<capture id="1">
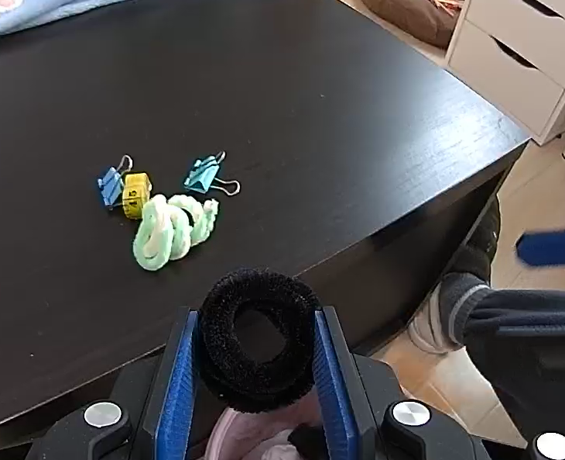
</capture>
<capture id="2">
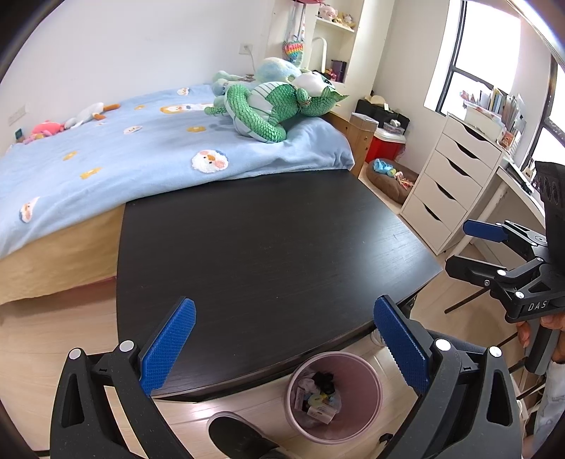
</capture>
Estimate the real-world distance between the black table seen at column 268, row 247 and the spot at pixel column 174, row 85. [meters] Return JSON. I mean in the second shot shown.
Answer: {"value_m": 1.384}
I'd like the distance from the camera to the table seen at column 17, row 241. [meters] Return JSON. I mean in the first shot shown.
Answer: {"value_m": 0.263}
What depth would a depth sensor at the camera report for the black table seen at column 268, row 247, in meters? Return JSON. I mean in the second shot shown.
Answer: {"value_m": 0.353}
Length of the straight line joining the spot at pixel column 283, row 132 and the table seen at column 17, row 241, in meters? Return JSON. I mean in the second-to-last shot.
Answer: {"value_m": 0.206}
